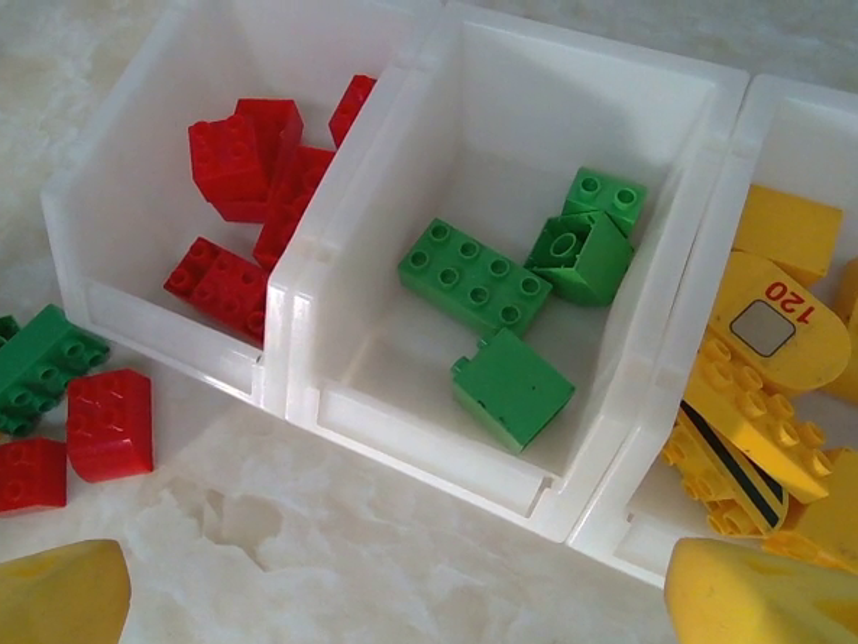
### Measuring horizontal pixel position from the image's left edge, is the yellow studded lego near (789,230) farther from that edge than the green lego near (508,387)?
yes

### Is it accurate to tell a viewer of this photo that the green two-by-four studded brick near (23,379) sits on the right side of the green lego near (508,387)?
no

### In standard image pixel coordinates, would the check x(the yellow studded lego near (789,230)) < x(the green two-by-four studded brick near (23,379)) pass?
no

